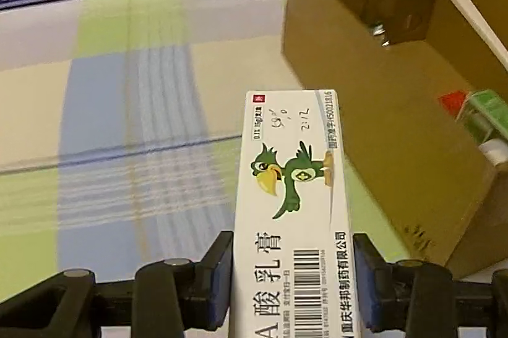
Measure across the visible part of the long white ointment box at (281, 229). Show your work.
Actual size ≈ 3.8 cm
Opposite edges: (233, 230), (352, 229)
Size in pixels = √((352 - 233)² + (230 - 229)²) = 119 px
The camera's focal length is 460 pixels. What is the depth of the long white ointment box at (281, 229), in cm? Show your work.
Distance from the camera = focal length · actual size / size in pixels = 460 · 3.8 / 119 = 14.7 cm
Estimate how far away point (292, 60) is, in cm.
51.8
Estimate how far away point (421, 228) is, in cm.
32.3
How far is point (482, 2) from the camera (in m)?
0.493
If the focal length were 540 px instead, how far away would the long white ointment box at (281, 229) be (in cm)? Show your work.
Distance from the camera = focal length · actual size / size in pixels = 540 · 3.8 / 119 = 17.2 cm
